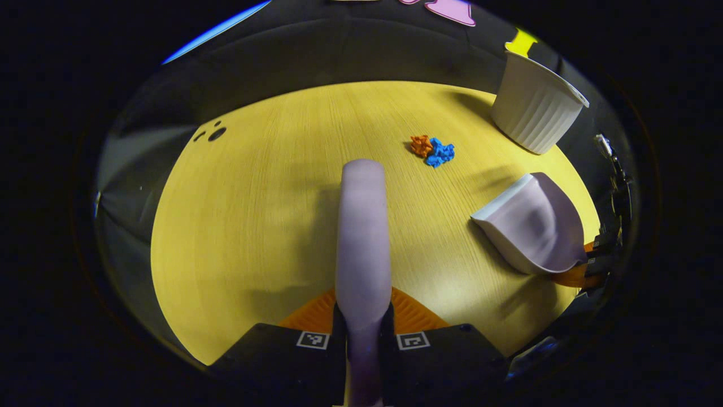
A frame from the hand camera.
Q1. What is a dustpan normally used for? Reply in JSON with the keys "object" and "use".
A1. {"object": "dustpan", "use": "collecting dirt and debris swept up from a surface"}

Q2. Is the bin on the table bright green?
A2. No, it's whitish grey.

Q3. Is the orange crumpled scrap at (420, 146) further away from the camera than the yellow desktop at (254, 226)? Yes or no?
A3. yes

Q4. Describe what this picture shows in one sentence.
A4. A gripper holds a pale lilac tool over a yellow wooden table with orange and blue crumpled scraps, a dustpan held by another gripper, and a light-coloured bin.

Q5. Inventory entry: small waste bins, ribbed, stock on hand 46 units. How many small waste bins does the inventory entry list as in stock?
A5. 46 units

